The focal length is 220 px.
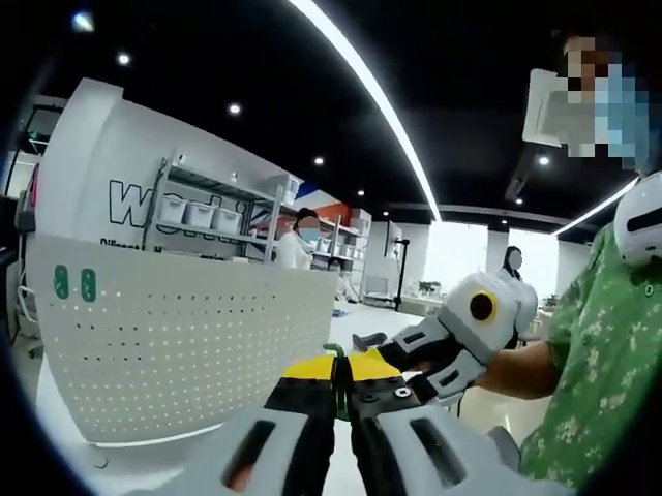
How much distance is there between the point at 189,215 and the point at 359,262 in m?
3.968

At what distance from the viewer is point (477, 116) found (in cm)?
182.1

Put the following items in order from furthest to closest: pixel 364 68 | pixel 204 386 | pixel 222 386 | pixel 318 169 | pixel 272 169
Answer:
pixel 318 169 → pixel 272 169 → pixel 364 68 → pixel 222 386 → pixel 204 386

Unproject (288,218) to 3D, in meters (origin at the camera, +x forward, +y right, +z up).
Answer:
(3.615, -0.826, 0.580)

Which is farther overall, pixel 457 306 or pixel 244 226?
pixel 244 226

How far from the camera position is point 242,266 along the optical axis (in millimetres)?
367

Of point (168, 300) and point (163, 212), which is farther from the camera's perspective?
point (163, 212)

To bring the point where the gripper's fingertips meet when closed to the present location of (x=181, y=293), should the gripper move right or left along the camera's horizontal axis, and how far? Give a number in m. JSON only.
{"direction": "left", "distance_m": 0.236}

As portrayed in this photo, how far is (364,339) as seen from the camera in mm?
1008

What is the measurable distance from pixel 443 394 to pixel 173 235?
2.829 m

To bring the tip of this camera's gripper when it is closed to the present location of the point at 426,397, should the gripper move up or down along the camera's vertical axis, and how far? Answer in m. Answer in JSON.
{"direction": "down", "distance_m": 0.054}

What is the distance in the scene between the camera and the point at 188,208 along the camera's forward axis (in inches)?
71.01

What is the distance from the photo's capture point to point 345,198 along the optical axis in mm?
5287

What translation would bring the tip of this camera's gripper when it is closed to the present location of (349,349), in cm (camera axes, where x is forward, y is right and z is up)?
(82.4, 5.9, -40.1)

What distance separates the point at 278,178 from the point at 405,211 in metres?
3.826

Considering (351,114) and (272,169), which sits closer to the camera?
(351,114)

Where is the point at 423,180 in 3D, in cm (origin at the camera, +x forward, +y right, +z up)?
(311.4, 136.1, 113.8)

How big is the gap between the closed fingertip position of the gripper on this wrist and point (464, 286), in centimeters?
12.2

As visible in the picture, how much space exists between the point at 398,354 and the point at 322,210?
455.6 centimetres

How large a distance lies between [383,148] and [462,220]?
3400mm

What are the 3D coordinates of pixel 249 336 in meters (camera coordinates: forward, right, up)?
(0.390, -0.174, -0.167)

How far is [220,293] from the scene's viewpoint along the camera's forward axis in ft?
1.089

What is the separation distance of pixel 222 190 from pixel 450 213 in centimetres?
507.5

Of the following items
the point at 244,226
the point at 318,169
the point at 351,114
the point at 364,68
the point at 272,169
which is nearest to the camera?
the point at 364,68

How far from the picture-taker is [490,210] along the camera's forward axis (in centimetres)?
424.3

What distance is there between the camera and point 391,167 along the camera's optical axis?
3.730 metres

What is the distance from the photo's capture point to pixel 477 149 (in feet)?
8.085
